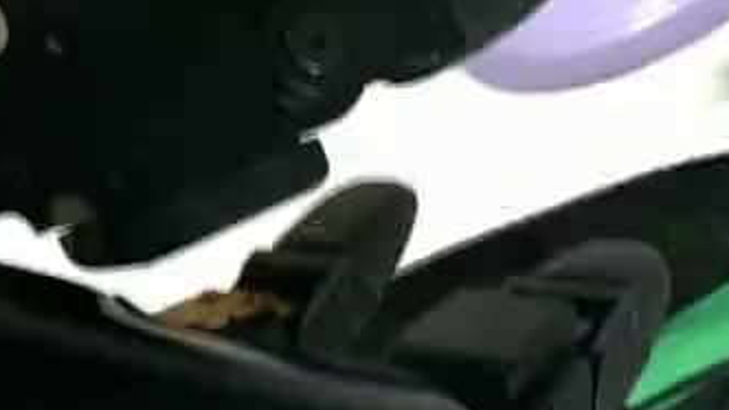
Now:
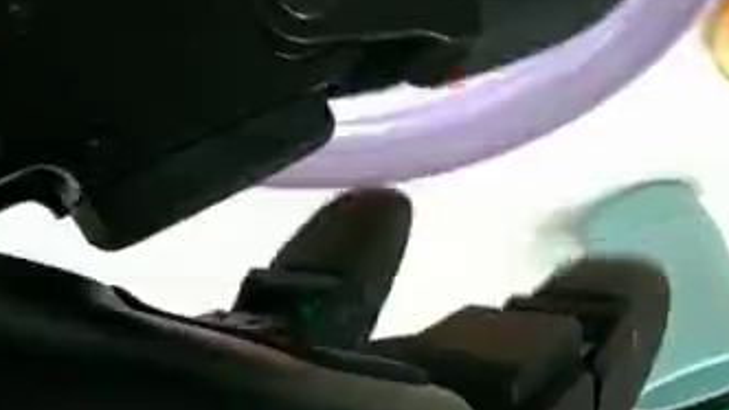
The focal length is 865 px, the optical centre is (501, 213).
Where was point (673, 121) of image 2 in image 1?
out of view
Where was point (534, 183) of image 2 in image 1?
[728, 35]
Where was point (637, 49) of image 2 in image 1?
out of view
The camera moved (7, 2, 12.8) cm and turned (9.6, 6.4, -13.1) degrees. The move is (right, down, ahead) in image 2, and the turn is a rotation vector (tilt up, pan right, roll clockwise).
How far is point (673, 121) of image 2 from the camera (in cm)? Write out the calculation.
Same point in image 1: out of view, so can't triangulate
Depth by eye ≈ 37.4 cm
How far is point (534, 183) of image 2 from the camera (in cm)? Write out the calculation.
Same point in image 1: (728, 35)
Lens distortion: small
Without the rotation = (728, 35) rotated by (-9.6, -6.4, 13.1) degrees = (642, 227)
Parallax in x = 642 - 534 = 108 px
Pixels from centre = 642 - 501 = 141 px
Depth = (focal length * move right - pixels from centre * move ahead) / parallax = (865 * 7 - 141 * 12.8) / 108 = (6055 - 1804.8) / 108 = 4250.2 / 108 = 39.4 cm
